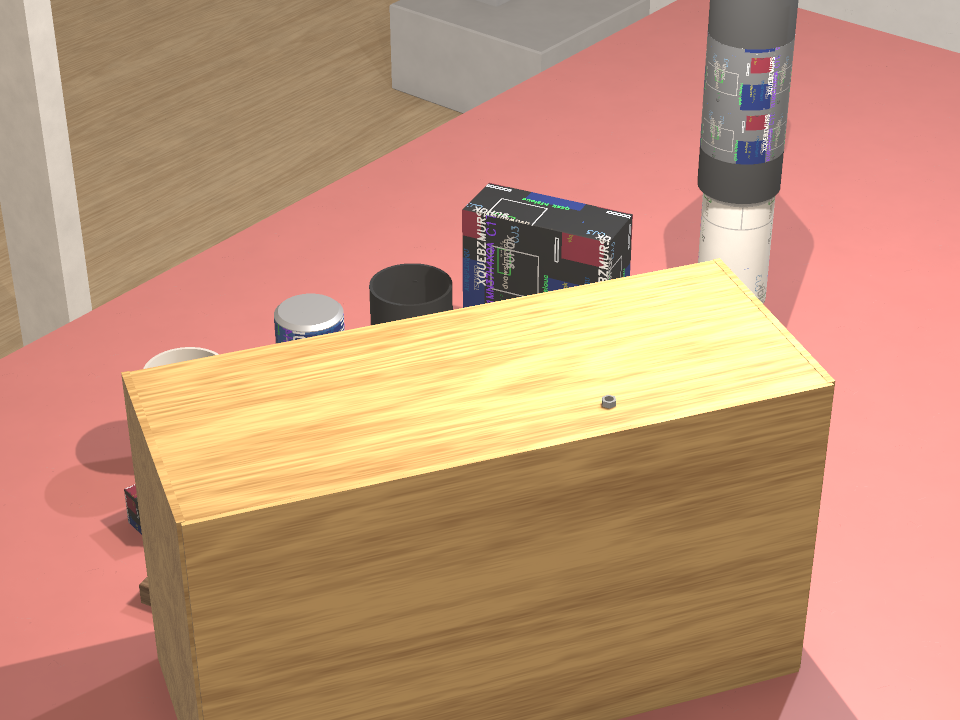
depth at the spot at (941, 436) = 1.80 metres
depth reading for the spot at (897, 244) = 2.11 metres
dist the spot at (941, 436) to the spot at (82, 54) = 3.03 metres
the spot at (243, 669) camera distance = 1.31 metres
